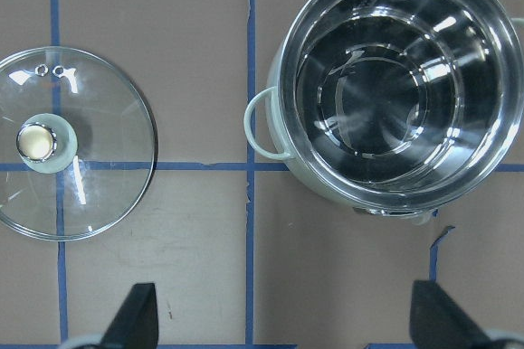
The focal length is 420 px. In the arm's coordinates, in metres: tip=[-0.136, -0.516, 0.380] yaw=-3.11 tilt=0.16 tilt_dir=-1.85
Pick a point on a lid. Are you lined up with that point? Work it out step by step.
Lid: at (59, 134)
Going straight down, the gripper lands at: (254, 206)
Error right in the picture ≈ -0.220 m
Error up in the picture ≈ 0.088 m
Picture right, in the arm's axes = (cos(yaw), sin(yaw)) = (cos(-3.11), sin(-3.11)) = (-1.000, -0.032)
Picture up, in the arm's axes = (-sin(yaw), cos(yaw)) = (0.032, -1.000)
Move = error right × picture right + error up × picture up = -0.220 × (-1.000, -0.032) + 0.088 × (0.032, -1.000) = (0.223, -0.081) m
New position = tip + move = (-0.136, -0.516) + (0.223, -0.081) = (0.087, -0.597) m
Distance to move = √(0.223² + (-0.081)²) = 0.237 m
Lined up (within 0.02 m)? 0.237 ≥ 0.02, so no
